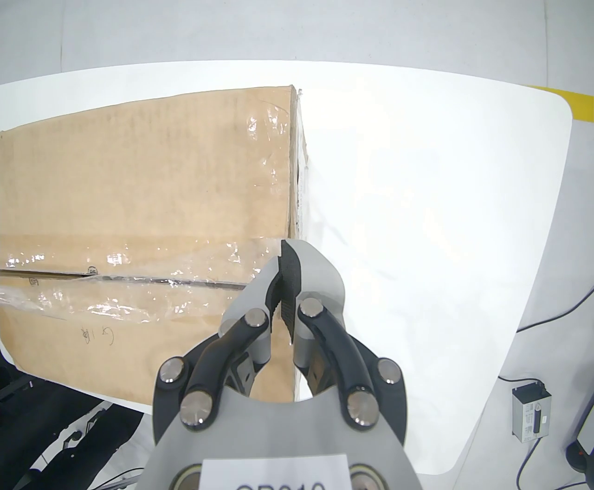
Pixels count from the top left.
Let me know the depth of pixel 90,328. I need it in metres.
0.181 metres

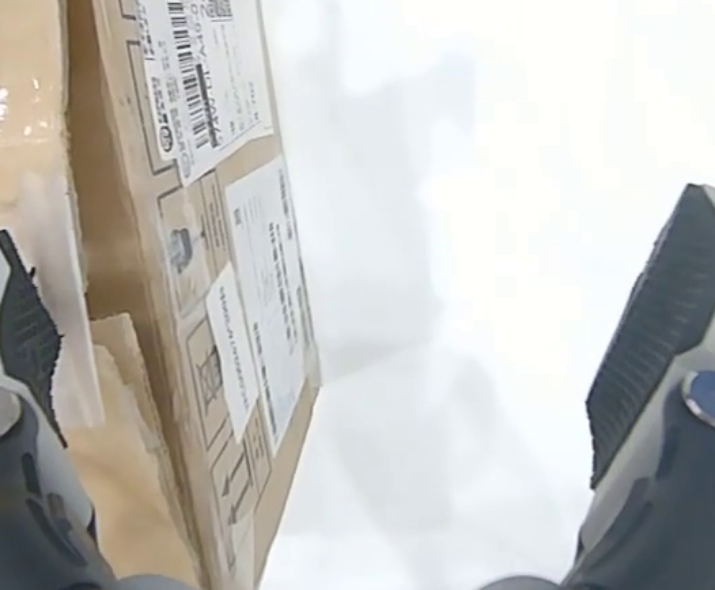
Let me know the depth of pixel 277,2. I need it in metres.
0.285 metres

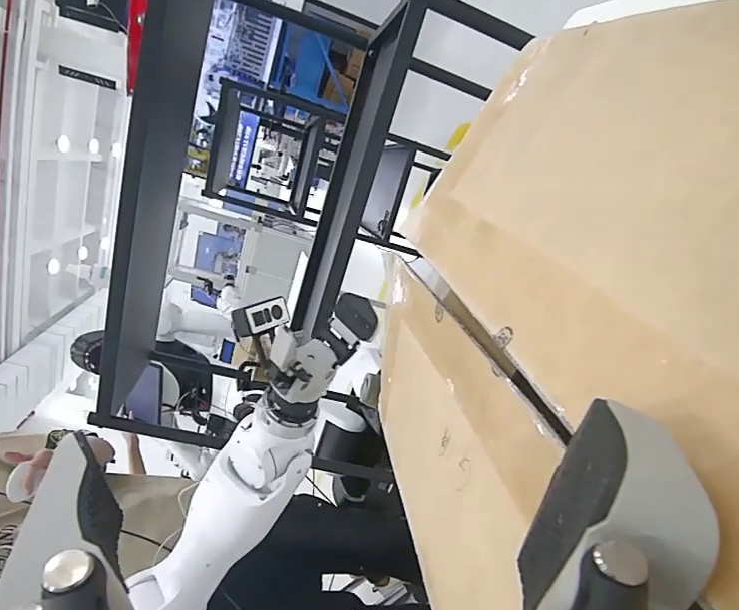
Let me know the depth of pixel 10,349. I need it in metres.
5.121 metres

